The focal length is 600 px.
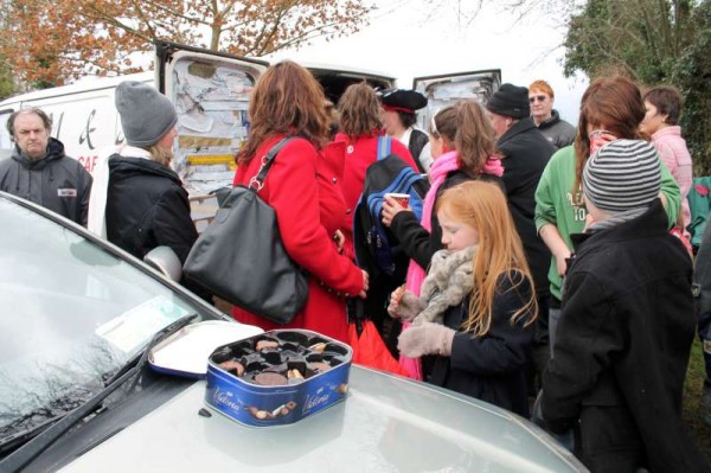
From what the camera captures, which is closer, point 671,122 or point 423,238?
point 423,238

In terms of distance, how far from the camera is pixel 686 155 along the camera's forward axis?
3889 mm

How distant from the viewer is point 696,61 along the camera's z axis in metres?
11.4

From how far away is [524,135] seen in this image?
3484 millimetres

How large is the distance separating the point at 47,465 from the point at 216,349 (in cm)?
49

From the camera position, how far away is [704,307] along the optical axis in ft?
8.95

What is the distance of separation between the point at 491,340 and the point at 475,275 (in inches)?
9.9

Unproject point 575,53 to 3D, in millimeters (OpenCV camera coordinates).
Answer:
(7320, -6077, 19969)

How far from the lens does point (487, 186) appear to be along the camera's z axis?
2453 mm

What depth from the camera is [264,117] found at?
261 cm

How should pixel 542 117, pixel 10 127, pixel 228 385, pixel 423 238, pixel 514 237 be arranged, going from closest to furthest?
pixel 228 385 < pixel 514 237 < pixel 423 238 < pixel 10 127 < pixel 542 117

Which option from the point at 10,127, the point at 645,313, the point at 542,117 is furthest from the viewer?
the point at 542,117

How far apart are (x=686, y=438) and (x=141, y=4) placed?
13.8 meters

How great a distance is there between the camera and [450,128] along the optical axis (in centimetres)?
302

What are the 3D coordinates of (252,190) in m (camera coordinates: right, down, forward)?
(-0.42, -0.19, 2.45)

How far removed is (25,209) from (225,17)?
12.4 metres

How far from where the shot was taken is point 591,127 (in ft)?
8.74

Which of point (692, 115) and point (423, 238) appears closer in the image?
point (423, 238)

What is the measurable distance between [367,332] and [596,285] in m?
1.16

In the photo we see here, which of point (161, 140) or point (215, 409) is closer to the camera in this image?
point (215, 409)

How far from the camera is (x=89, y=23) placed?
13883 mm

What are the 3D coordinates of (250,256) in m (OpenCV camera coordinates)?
(-0.42, 0.08, 2.38)

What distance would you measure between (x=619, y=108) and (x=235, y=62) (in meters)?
4.24
